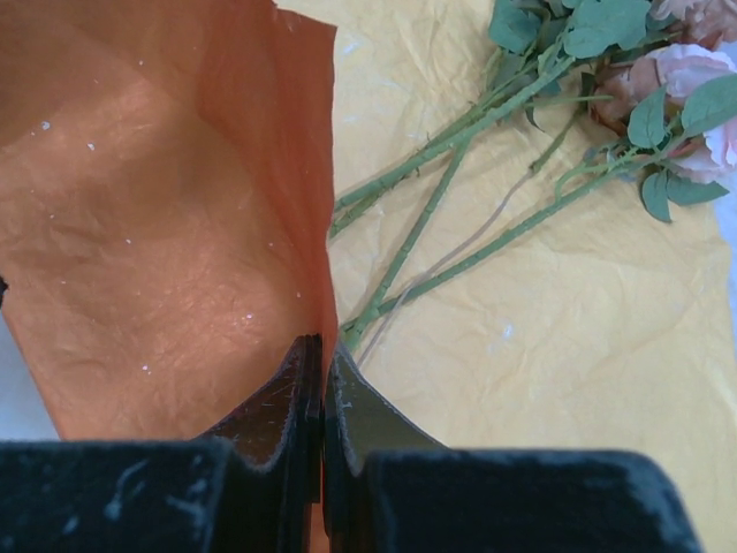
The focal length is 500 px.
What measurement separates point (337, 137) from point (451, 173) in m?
0.07

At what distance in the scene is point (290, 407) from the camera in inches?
3.54

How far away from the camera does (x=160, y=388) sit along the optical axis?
16.3 centimetres

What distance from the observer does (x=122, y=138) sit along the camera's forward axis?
0.17 meters

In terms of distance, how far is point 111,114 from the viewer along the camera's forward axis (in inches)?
6.73

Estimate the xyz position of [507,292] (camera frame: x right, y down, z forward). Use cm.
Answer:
(7.4, 0.8, 27.2)

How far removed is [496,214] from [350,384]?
0.690 ft

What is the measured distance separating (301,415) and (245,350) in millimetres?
86

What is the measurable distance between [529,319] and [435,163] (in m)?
0.10

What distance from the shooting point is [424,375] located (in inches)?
9.07

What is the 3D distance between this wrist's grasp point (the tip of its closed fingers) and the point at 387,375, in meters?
0.08

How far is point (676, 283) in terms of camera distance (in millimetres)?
349

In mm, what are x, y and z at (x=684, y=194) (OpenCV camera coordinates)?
(233, -61, 382)

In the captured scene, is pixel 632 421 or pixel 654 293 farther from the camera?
pixel 654 293

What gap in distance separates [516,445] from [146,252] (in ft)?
0.61

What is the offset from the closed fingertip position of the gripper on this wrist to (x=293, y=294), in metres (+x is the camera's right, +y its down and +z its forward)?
(-0.012, -0.015, 0.025)

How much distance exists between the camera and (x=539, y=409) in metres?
0.26

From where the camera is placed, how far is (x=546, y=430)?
25.3 cm

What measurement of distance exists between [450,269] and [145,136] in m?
0.15

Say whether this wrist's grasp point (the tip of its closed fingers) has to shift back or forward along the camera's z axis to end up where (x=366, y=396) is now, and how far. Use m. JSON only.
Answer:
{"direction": "back", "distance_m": 0.051}

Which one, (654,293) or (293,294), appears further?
(654,293)

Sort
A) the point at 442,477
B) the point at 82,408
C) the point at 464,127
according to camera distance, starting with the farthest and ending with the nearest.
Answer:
the point at 464,127 → the point at 82,408 → the point at 442,477

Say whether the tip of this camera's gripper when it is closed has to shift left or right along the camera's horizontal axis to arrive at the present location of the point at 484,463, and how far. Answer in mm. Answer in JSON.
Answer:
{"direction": "right", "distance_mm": 22}

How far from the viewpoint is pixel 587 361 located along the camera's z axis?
283 mm

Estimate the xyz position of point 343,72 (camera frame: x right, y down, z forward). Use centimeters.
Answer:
(-1.4, -11.0, 26.7)

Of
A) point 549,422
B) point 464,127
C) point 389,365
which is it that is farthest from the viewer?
point 464,127

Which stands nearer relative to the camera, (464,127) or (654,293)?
(464,127)
